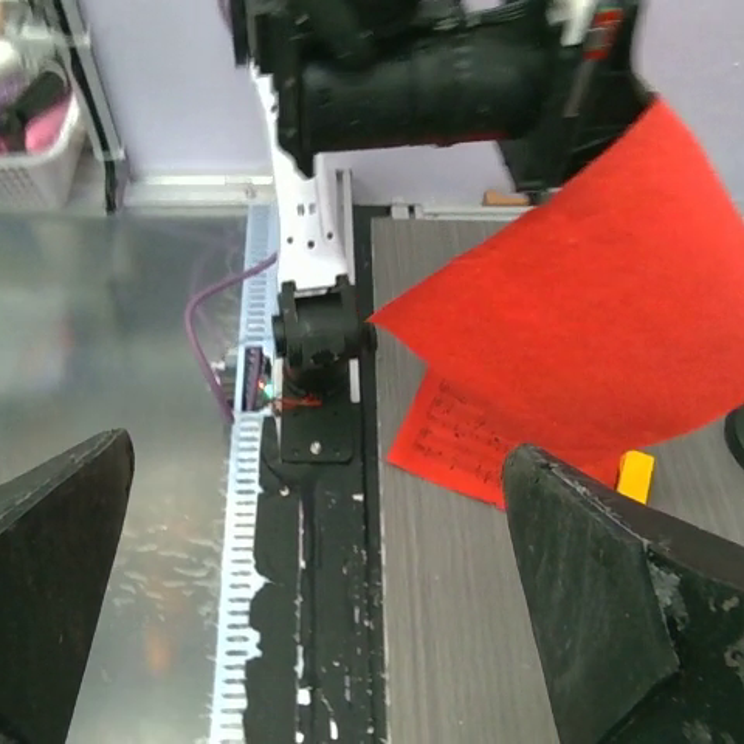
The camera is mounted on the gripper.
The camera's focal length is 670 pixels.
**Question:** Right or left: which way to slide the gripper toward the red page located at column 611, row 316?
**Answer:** Right

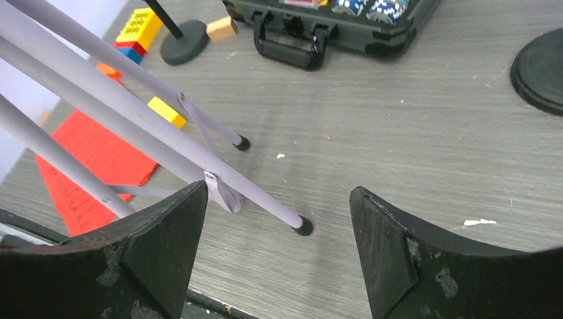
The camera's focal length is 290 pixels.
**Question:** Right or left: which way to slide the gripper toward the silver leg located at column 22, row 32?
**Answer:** Left

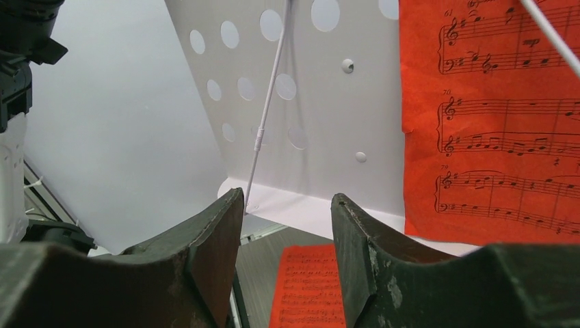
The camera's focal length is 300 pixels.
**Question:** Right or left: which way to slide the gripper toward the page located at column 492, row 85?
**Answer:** Right

